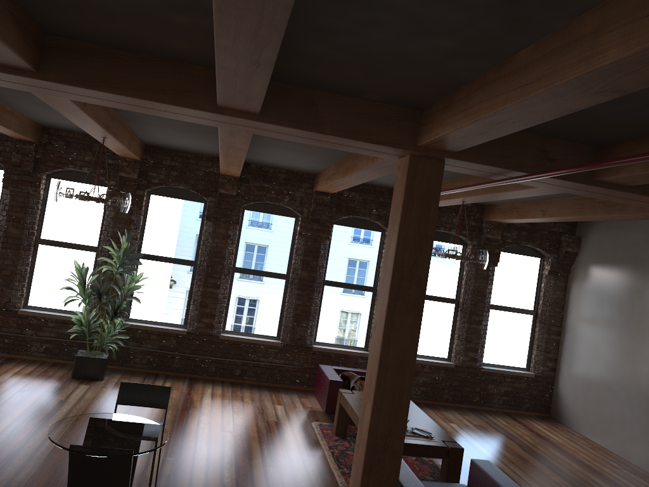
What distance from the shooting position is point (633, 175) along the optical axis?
4.01 meters

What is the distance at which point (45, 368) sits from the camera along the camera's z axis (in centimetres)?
787

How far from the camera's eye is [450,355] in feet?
31.2

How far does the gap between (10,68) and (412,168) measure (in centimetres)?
285

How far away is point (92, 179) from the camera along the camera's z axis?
8.55 m

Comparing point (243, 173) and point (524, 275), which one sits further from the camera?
point (524, 275)

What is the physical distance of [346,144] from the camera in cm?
431

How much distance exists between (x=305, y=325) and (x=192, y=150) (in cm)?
324

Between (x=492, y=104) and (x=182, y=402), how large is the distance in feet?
19.4

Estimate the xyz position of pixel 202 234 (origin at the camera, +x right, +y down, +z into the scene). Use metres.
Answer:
(-1.92, 0.26, 8.82)

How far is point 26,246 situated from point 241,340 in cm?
345

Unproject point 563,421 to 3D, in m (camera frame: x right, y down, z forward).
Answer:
(3.94, 3.37, 9.27)

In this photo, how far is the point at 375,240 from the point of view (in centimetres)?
936

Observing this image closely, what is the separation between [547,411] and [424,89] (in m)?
7.95

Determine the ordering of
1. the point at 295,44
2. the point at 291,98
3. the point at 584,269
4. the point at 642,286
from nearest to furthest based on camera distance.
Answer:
the point at 295,44
the point at 291,98
the point at 642,286
the point at 584,269

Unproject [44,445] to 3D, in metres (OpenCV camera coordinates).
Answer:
(-2.67, 2.17, 5.36)

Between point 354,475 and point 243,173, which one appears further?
point 243,173

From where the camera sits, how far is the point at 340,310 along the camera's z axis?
920 centimetres

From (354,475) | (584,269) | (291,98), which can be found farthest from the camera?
(584,269)

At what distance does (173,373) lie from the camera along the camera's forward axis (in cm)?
854

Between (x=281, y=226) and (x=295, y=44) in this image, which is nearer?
(x=295, y=44)

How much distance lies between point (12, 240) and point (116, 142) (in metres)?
2.80

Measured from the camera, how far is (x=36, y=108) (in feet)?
22.1
